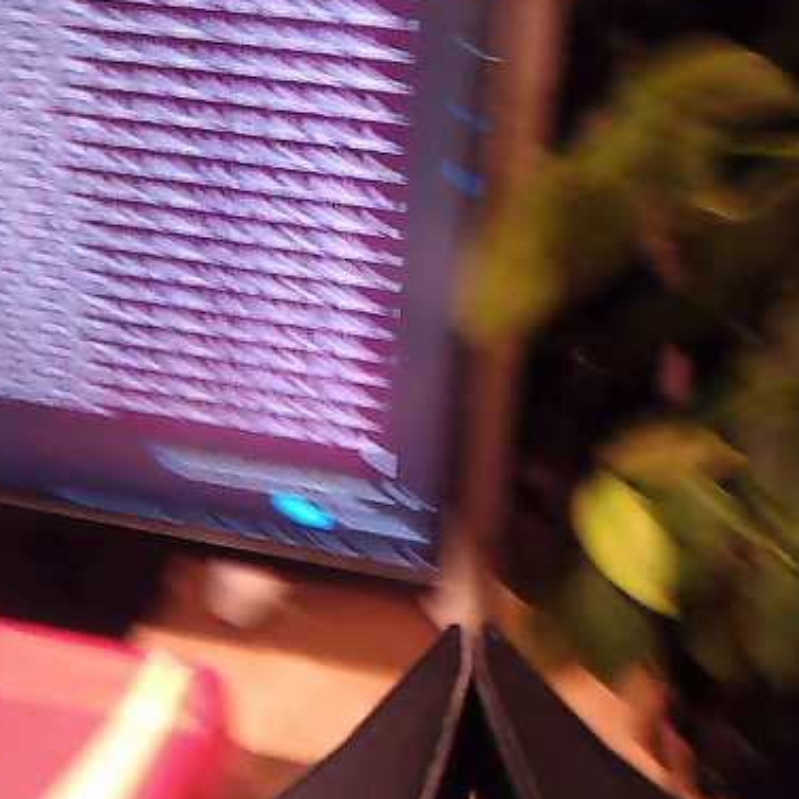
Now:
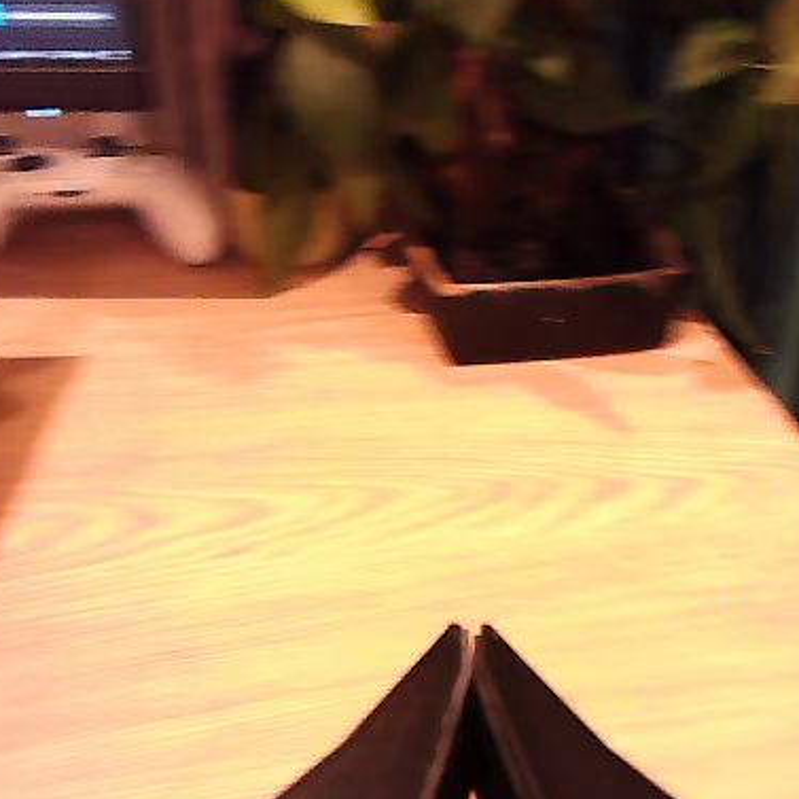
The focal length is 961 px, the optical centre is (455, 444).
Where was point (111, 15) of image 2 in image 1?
[424, 539]
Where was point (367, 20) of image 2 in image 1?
[663, 604]
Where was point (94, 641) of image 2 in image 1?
out of view
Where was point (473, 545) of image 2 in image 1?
out of view
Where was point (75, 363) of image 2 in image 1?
hidden
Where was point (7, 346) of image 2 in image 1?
[274, 738]
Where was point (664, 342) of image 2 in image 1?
out of view
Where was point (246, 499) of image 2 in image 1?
out of view
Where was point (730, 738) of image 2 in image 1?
out of view
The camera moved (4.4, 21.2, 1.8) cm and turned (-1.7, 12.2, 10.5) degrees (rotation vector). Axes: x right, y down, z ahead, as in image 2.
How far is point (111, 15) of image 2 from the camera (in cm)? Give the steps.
Same point in image 1: (424, 539)
Lens distortion: small
Without the rotation = (424, 539) rotated by (1.7, -12.2, -10.5) degrees = (232, 536)
Parallax in y = 536 − 15 = 521 px
Pixels from centre = 536 − 444 = 92 px
Depth = (focal length × move down − pixels from centre × move ahead) / parallax = (961 × 21.2 − 92 × 1.8) / 521 = (20373.2 − 165.6) / 521 = 20207.6 / 521 = 38.8 cm
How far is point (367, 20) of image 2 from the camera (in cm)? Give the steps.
Same point in image 1: (663, 604)
Lens distortion: small
Without the rotation = (663, 604) rotated by (1.7, -12.2, -10.5) degrees = (478, 550)
Parallax in y = 550 − 20 = 530 px
Pixels from centre = 550 − 444 = 106 px
Depth = (focal length × move down − pixels from centre × move ahead) / parallax = (961 × 21.2 − 106 × 1.8) / 530 = (20373.2 − 190.8) / 530 = 20182.4 / 530 = 38.1 cm
